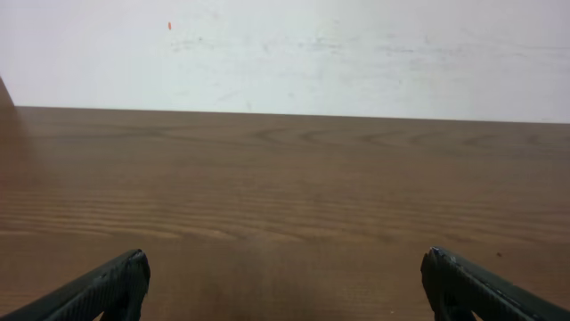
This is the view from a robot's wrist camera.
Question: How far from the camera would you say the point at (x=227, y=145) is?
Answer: ~0.494 metres.

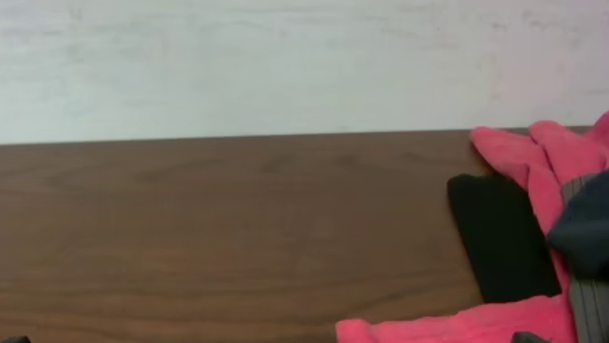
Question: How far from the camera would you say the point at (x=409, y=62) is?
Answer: ~0.585 metres.

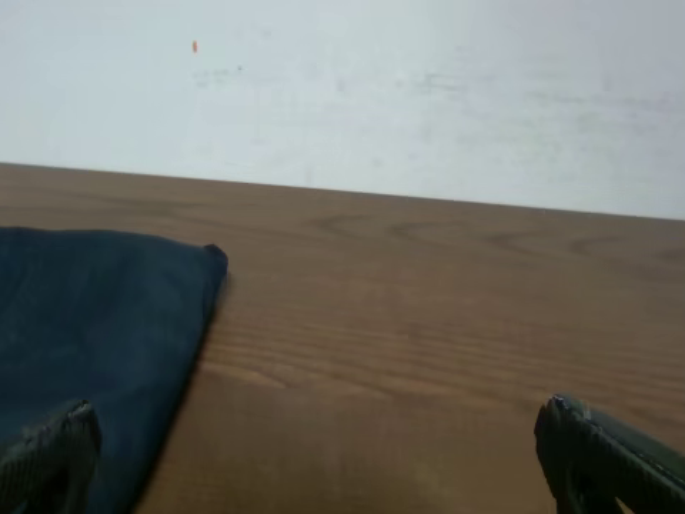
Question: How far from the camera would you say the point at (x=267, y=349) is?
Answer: ~0.352 metres.

